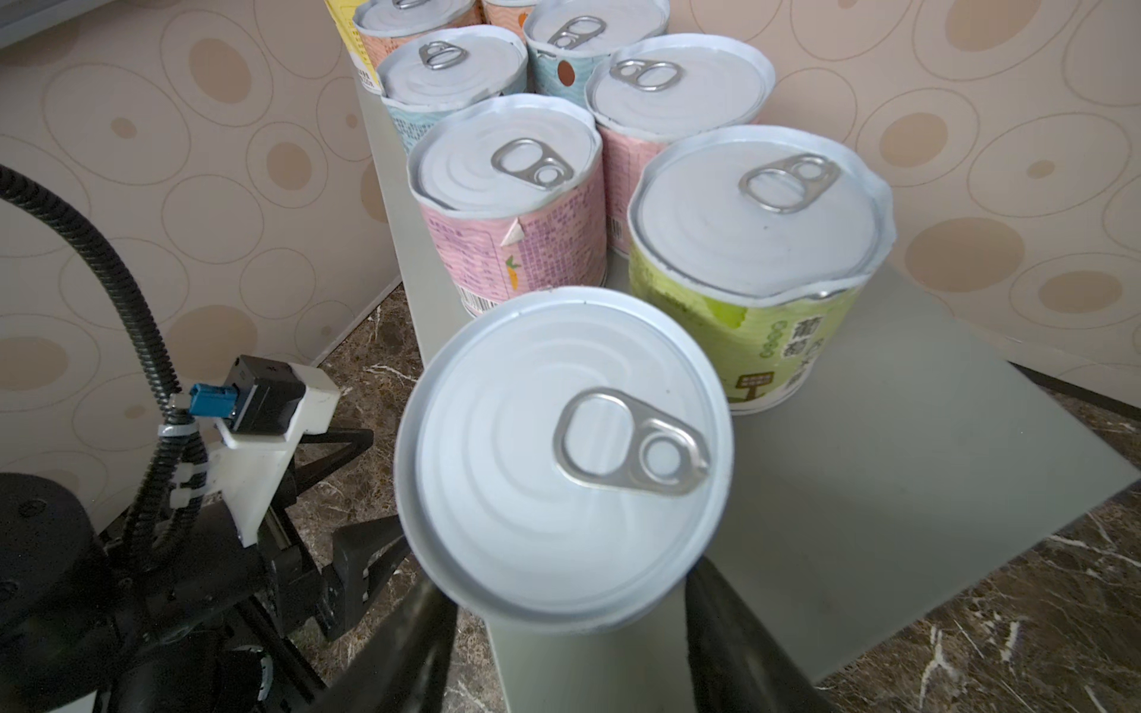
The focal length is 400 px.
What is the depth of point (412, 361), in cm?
61.7
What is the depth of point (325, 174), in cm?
59.0
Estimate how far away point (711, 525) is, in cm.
7.6
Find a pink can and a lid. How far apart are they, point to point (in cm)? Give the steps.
Pink can: at (505, 167), depth: about 14.7 cm
Lid: at (572, 387), depth: about 9.4 cm
Gap across the image: about 7.5 cm
Depth gap = 14.7 - 9.4 = 5.3 cm
Straight-line distance = sqrt(gap across the image^2 + depth gap^2) = sqrt(7.5^2 + 5.3^2) = 9.2 cm
